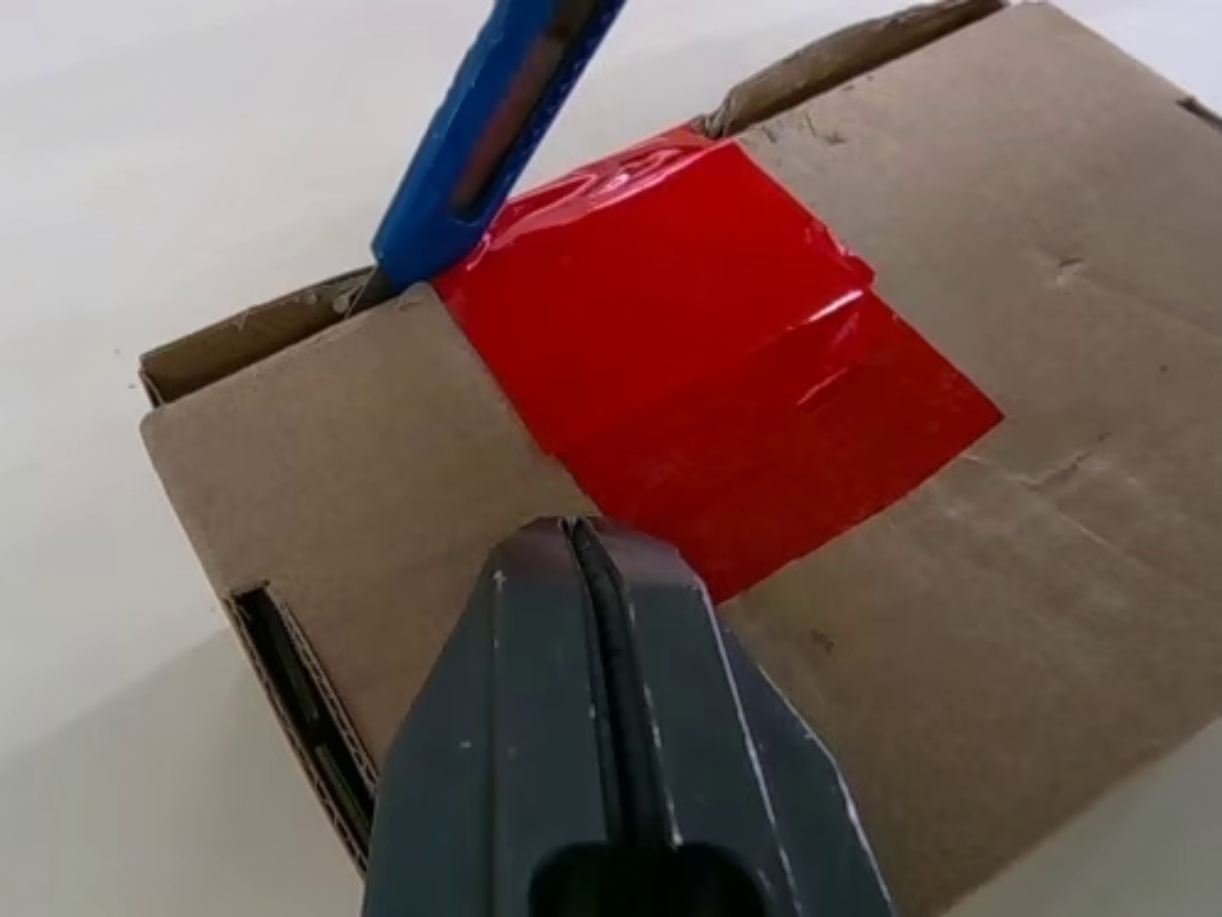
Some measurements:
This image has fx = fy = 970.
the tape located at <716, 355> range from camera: 11.6 centimeters
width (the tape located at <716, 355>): 5.7 centimeters
